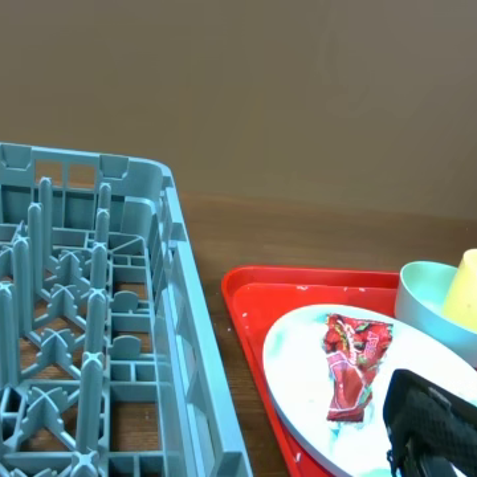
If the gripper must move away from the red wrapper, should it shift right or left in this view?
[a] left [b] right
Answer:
a
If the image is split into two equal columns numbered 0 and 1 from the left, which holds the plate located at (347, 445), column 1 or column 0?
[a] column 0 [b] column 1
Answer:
b
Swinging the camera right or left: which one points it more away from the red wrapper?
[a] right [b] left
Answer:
b
